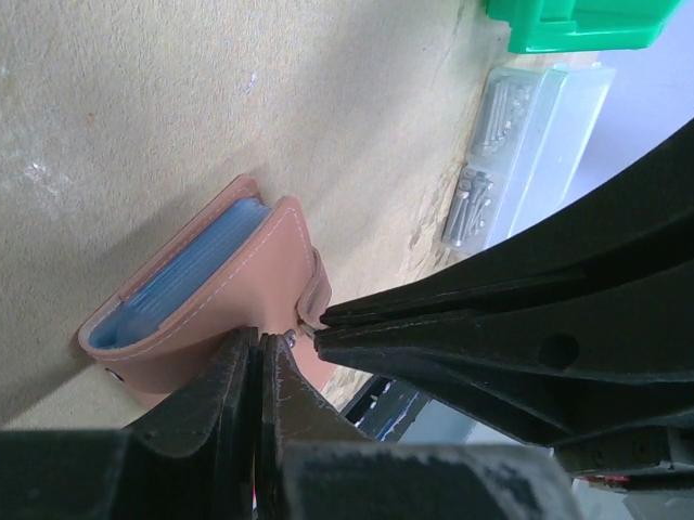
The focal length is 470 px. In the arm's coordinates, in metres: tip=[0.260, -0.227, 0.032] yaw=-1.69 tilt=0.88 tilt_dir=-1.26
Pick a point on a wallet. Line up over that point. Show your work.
Wallet: pixel (236, 275)
Going straight down, the gripper lands at: (199, 303)
Offset right in the picture ≈ -0.006 m, after correcting for the viewing angle (in raw pixels, the point is right of the landing spot)
Offset up in the picture ≈ 0.024 m
Picture right, in the arm's axes = (cos(yaw), sin(yaw)) = (cos(-1.69), sin(-1.69)) = (-0.119, -0.993)
Picture up, in the arm's axes = (-sin(yaw), cos(yaw)) = (0.993, -0.119)
Move = offset right * picture right + offset up * picture up = -0.006 * (-0.119, -0.993) + 0.024 * (0.993, -0.119) = (0.025, 0.003) m
New position = tip + move = (0.260, -0.227) + (0.025, 0.003) = (0.285, -0.224) m
Distance to move = sqrt(0.025^2 + 0.003^2) = 0.025 m
Already lined up (within 0.02 m)? 0.025 >= 0.02, so no
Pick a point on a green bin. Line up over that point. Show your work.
Green bin: pixel (558, 26)
Going straight down, the gripper lands at: (199, 303)
Offset right in the picture ≈ 0.197 m
Offset up in the picture ≈ 0.085 m
Picture right, in the arm's axes = (cos(yaw), sin(yaw)) = (cos(-1.69), sin(-1.69)) = (-0.119, -0.993)
Picture up, in the arm's axes = (-sin(yaw), cos(yaw)) = (0.993, -0.119)
Move = offset right * picture right + offset up * picture up = 0.197 * (-0.119, -0.993) + 0.085 * (0.993, -0.119) = (0.061, -0.206) m
New position = tip + move = (0.260, -0.227) + (0.061, -0.206) = (0.321, -0.433) m
Distance to move = sqrt(0.061^2 + (-0.206)^2) = 0.215 m
Already lined up (within 0.02 m)? 0.215 >= 0.02, so no
